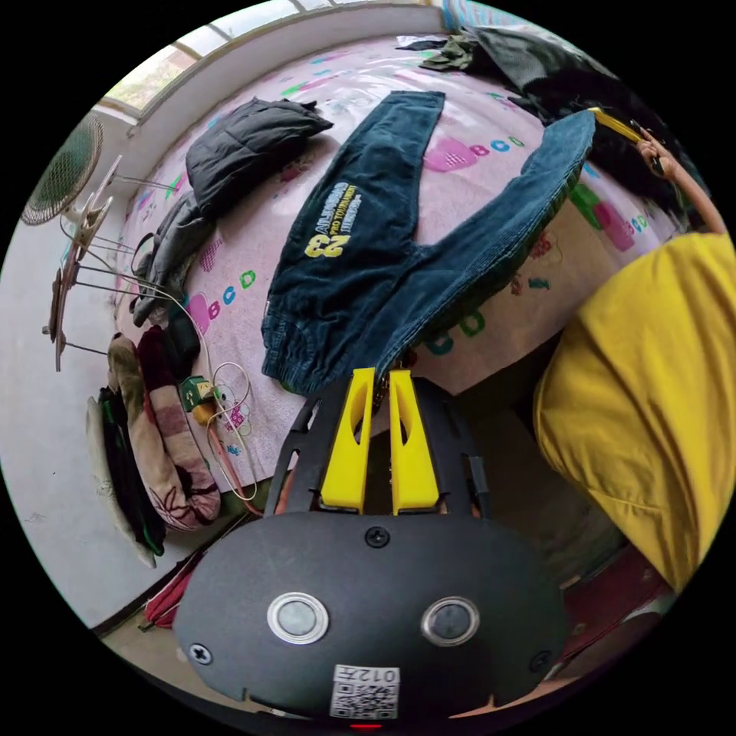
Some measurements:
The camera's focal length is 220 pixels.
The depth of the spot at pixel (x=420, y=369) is 31.8 cm.
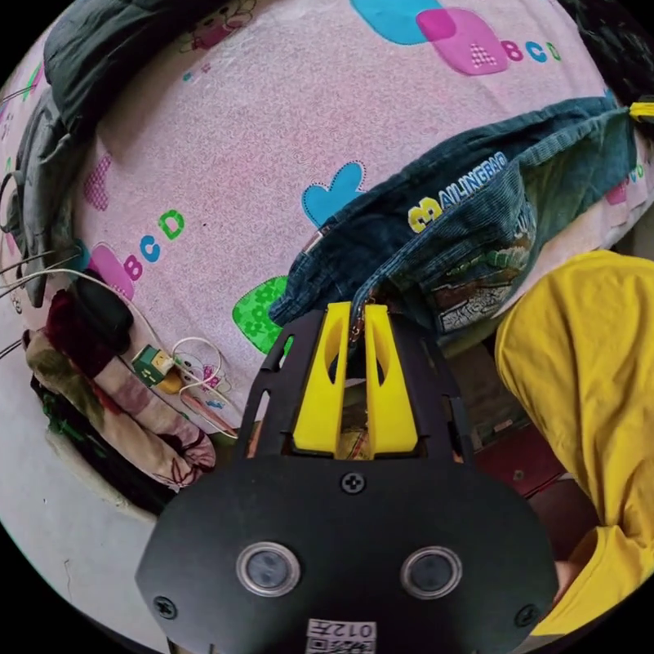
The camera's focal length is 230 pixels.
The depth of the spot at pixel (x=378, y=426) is 6.8 cm.
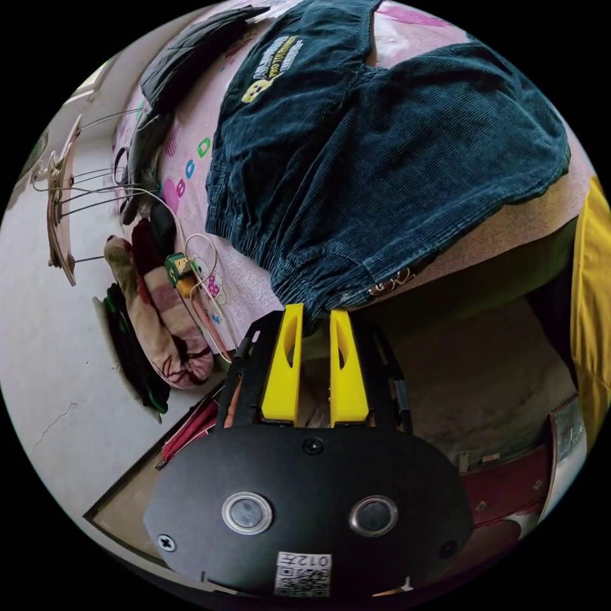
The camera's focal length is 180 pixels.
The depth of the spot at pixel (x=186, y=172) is 21.7 cm.
